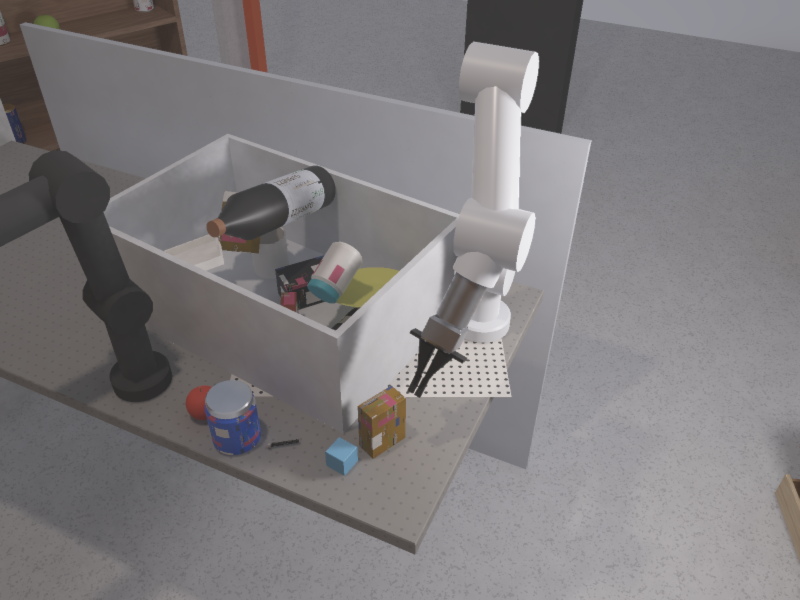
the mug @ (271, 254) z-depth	1.51 m
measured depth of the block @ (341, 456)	1.14 m
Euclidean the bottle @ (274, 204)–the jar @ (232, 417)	0.40 m
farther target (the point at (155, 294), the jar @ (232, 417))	the point at (155, 294)
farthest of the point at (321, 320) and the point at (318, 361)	the point at (321, 320)
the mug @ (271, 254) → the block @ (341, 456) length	0.53 m
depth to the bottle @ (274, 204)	1.32 m
